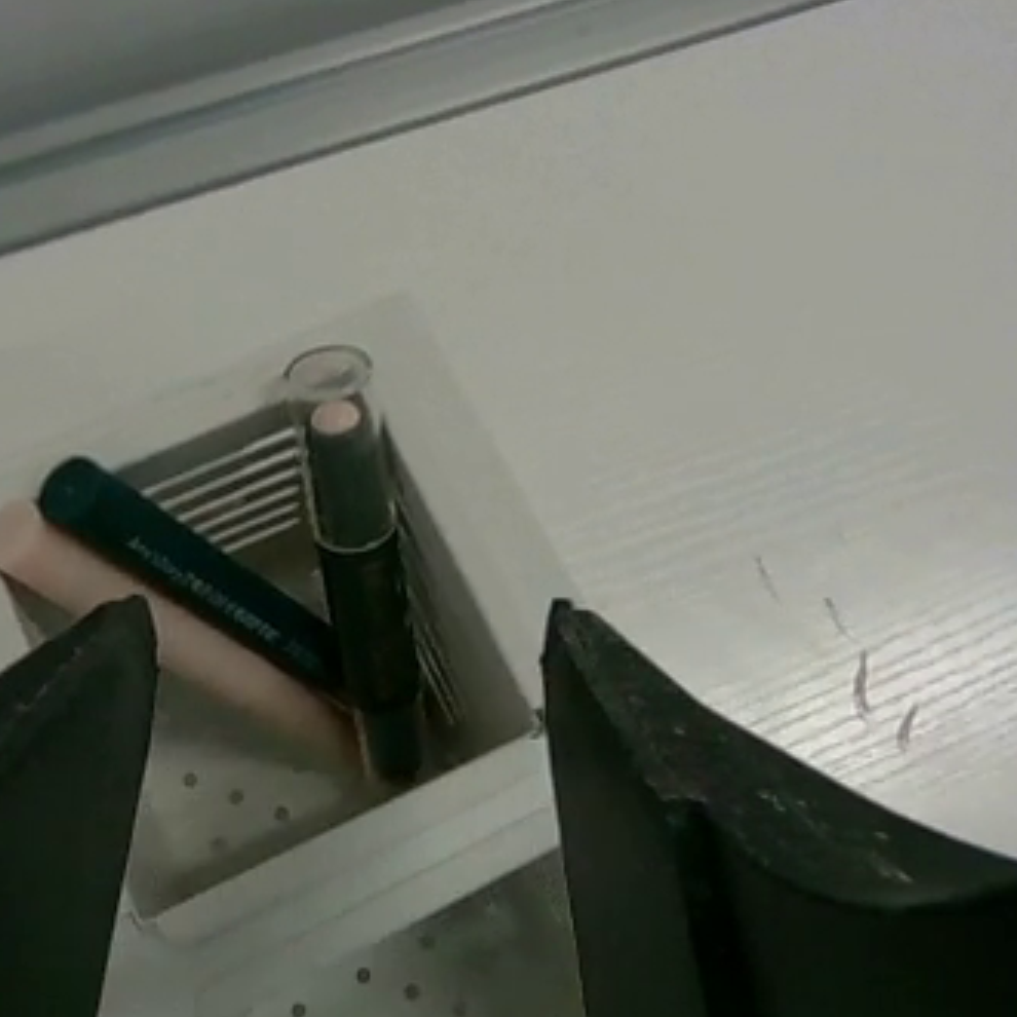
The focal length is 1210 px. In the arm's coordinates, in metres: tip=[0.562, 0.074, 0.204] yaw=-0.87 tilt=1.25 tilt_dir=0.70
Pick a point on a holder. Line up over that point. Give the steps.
Holder: at (334, 873)
Where the gripper would land: (359, 760)
Error right in the image ≈ -0.003 m
Error up in the image ≈ -0.026 m
Image right, in the arm's axes = (cos(yaw), sin(yaw)) = (cos(-0.87), sin(-0.87)) = (0.645, -0.764)
Image up, in the arm's axes = (-sin(yaw), cos(yaw)) = (0.764, 0.645)
Move = error right × image right + error up × image up = -0.003 × (0.645, -0.764) + (-0.026) × (0.764, 0.645) = (-0.022, -0.014) m
New position = tip + move = (0.562, 0.074) + (-0.022, -0.014) = (0.540, 0.060) m
Distance to move = √((-0.022)² + (-0.014)²) = 0.026 m
Lined up to begin with (within 0.02 m)? 0.026 ≥ 0.02, so no
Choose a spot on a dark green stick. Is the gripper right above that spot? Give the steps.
Dark green stick: at (183, 571)
Where the gripper would land: (359, 760)
Error right in the image ≈ -0.031 m
Error up in the image ≈ 0.026 m
Image right, in the arm's axes = (cos(yaw), sin(yaw)) = (cos(-0.87), sin(-0.87)) = (0.645, -0.764)
Image up, in the arm's axes = (-sin(yaw), cos(yaw)) = (0.764, 0.645)
Move = error right × image right + error up × image up = -0.031 × (0.645, -0.764) + 0.026 × (0.764, 0.645) = (0.000, 0.040) m
New position = tip + move = (0.562, 0.074) + (0.000, 0.040) = (0.562, 0.114) m
Distance to move = √(0.000² + 0.040²) = 0.040 m
Lined up (within 0.02 m)? 0.040 ≥ 0.02, so no
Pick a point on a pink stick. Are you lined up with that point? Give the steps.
Pink stick: at (180, 636)
Where the gripper would land: (359, 760)
Error right in the image ≈ -0.033 m
Error up in the image ≈ 0.017 m
Image right, in the arm's axes = (cos(yaw), sin(yaw)) = (cos(-0.87), sin(-0.87)) = (0.645, -0.764)
Image up, in the arm's axes = (-sin(yaw), cos(yaw)) = (0.764, 0.645)
Move = error right × image right + error up × image up = -0.033 × (0.645, -0.764) + 0.017 × (0.764, 0.645) = (-0.008, 0.036) m
New position = tip + move = (0.562, 0.074) + (-0.008, 0.036) = (0.554, 0.110) m
Distance to move = √((-0.008)² + 0.036²) = 0.037 m
Lined up (within 0.02 m)? 0.037 ≥ 0.02, so no
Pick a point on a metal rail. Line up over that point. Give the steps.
Metal rail: at (334, 60)
Where the gripper would land: (359, 760)
Error right in the image ≈ -0.011 m
Error up in the image ≈ 0.252 m
Image right, in the arm's axes = (cos(yaw), sin(yaw)) = (cos(-0.87), sin(-0.87)) = (0.645, -0.764)
Image up, in the arm's axes = (-sin(yaw), cos(yaw)) = (0.764, 0.645)
Move = error right × image right + error up × image up = -0.011 × (0.645, -0.764) + 0.252 × (0.764, 0.645) = (0.185, 0.171) m
New position = tip + move = (0.562, 0.074) + (0.185, 0.171) = (0.747, 0.245) m
Distance to move = √(0.185² + 0.171²) = 0.252 m
Lined up to begin with (within 0.02 m)? 0.252 ≥ 0.02, so no
